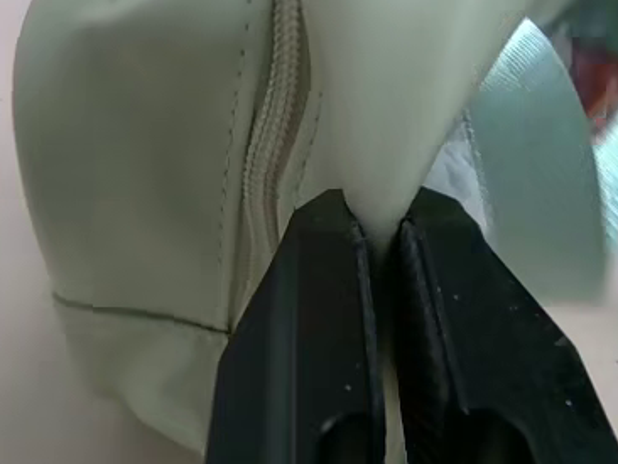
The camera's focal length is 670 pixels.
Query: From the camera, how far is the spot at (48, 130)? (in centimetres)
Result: 12.0 centimetres
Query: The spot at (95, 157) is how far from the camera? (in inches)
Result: 4.9 inches
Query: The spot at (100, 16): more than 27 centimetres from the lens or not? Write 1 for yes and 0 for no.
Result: 0
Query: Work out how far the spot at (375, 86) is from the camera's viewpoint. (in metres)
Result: 0.085 metres
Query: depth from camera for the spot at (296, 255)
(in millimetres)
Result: 72 millimetres
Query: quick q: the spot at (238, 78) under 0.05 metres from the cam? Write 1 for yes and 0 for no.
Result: 0
